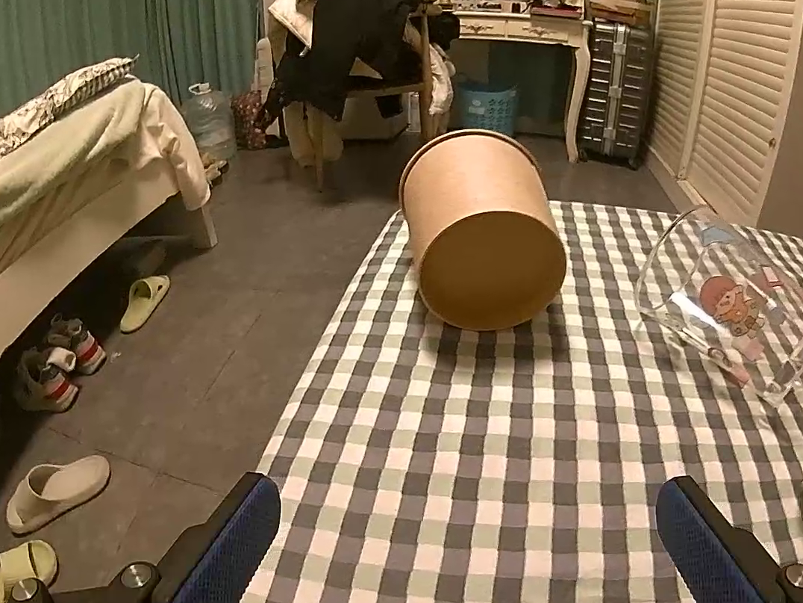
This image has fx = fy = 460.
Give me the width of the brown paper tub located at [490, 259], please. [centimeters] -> 6.6 cm
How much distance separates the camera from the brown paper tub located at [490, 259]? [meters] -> 0.208 m
